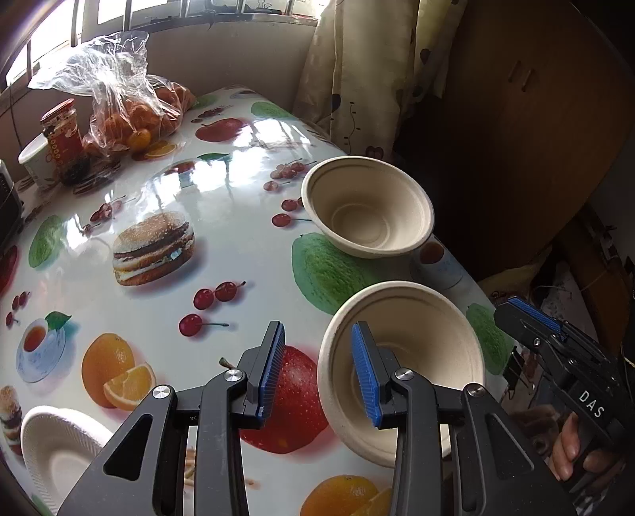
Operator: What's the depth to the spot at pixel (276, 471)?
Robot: 12.7 centimeters.
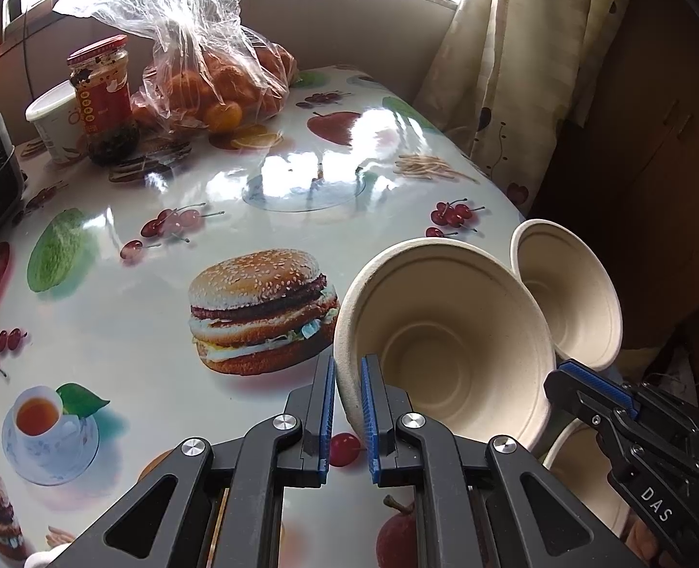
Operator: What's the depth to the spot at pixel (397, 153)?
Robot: 30.2 centimeters.
